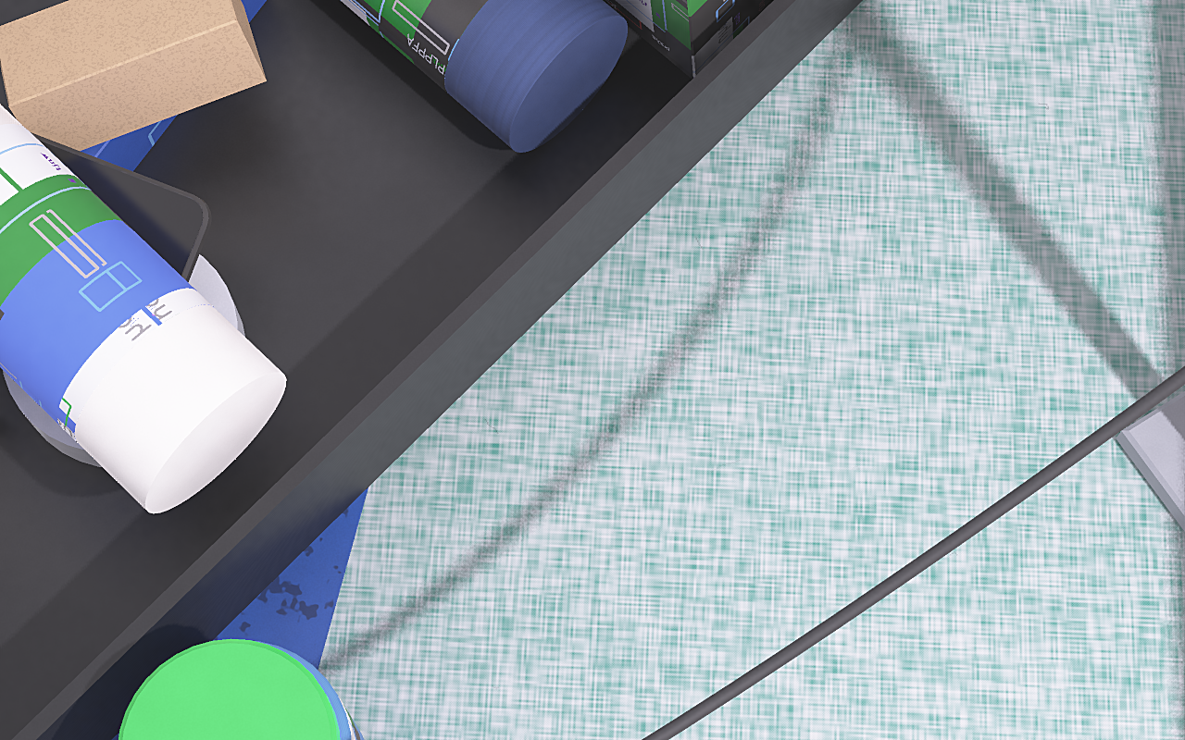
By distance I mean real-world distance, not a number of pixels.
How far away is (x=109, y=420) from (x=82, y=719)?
0.404 ft

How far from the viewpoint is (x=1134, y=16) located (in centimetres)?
102.4

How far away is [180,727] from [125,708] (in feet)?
0.340

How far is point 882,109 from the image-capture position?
1.009 metres

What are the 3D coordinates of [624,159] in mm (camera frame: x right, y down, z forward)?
(13, -88, 917)

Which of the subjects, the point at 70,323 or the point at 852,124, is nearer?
the point at 70,323

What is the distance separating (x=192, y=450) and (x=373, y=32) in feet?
0.854

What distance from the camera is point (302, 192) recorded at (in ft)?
3.253

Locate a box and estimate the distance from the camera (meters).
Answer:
(123, 64), 0.920 meters

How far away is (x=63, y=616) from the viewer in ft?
3.042

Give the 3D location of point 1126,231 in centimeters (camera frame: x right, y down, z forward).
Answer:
(24.2, -6.3, 98.8)

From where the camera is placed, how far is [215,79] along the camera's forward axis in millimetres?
943

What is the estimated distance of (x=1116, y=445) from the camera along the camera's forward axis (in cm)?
95.5

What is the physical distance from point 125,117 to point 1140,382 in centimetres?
45.9

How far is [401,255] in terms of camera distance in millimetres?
981

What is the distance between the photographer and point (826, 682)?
921mm

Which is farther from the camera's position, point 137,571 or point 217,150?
point 217,150

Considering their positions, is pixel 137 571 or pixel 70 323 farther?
pixel 137 571
